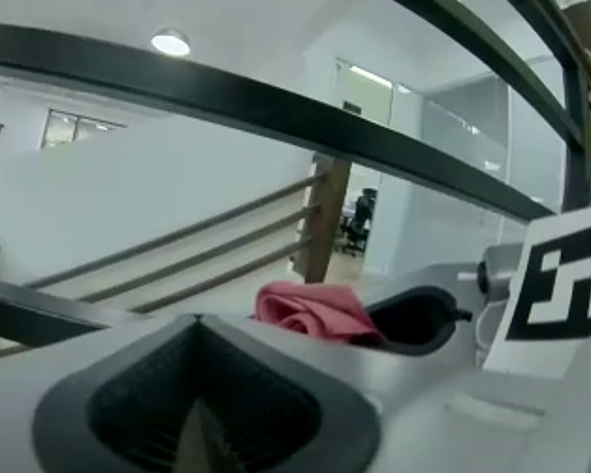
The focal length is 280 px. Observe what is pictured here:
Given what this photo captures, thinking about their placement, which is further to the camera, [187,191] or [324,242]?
[324,242]

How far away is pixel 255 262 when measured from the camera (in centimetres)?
157.4

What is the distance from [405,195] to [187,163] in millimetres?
2619

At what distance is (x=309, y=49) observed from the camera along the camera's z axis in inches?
99.25

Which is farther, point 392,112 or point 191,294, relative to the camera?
point 392,112

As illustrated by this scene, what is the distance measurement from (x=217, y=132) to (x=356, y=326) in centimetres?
140.4

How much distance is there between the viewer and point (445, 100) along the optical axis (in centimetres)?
306.5

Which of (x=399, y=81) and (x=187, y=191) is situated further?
(x=399, y=81)

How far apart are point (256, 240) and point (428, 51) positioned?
3.27 m

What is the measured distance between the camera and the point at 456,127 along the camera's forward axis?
9.634 feet

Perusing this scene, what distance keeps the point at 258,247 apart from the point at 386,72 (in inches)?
104.47

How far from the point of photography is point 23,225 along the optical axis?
1.01 metres

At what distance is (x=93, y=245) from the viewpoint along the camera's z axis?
3.921 feet

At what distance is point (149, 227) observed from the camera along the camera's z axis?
1.30m

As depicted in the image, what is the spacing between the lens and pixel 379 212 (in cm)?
316.7

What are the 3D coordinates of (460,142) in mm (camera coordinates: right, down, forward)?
(1774, -897, 2902)

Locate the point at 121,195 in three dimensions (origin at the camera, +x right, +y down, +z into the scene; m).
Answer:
(-0.854, -0.188, 1.219)

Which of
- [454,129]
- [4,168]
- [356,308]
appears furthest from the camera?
[454,129]

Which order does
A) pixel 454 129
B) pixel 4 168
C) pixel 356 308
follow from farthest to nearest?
pixel 454 129
pixel 4 168
pixel 356 308

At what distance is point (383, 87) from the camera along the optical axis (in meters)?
3.12

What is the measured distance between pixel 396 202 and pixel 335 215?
5.967 ft

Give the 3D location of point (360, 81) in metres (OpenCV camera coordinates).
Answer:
(0.816, -1.678, 3.011)

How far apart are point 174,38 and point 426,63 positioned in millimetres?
3018
